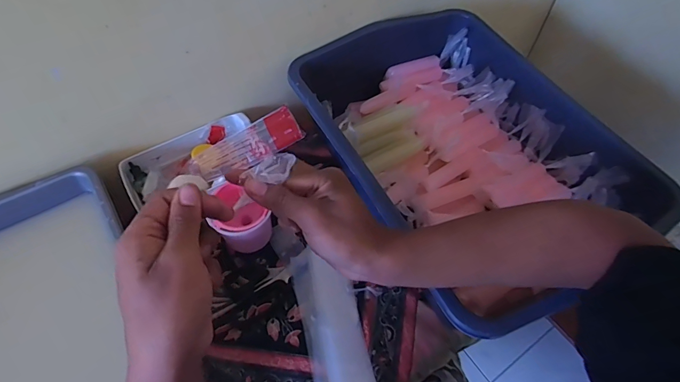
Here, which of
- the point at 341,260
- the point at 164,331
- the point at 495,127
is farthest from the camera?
the point at 495,127

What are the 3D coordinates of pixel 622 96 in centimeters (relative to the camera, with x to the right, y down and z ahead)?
(73.5, -24.5, 99.7)

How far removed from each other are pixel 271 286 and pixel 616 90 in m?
1.025

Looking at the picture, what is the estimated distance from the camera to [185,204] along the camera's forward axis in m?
0.291

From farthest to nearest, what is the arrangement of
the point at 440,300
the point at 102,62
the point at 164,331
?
the point at 102,62, the point at 440,300, the point at 164,331

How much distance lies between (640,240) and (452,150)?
0.307 metres

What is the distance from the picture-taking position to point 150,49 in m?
0.480

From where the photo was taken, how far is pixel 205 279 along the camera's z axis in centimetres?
27.4

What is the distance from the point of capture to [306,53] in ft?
1.953

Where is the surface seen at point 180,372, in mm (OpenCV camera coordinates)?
(-101, 115, 251)

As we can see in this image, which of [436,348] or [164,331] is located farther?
[436,348]

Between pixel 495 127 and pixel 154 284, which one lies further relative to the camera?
pixel 495 127

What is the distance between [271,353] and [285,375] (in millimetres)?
33

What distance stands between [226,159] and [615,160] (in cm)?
53.7

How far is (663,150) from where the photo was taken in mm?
987

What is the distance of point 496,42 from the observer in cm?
63.5

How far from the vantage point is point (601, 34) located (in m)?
0.937

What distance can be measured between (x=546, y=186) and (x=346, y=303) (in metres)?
0.349

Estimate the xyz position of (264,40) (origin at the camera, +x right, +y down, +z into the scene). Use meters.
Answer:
(-0.106, -0.211, 0.548)

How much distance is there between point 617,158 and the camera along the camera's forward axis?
52.7 cm

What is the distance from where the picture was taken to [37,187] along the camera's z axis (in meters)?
0.489

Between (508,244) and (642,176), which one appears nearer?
(508,244)

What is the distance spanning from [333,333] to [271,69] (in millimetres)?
384
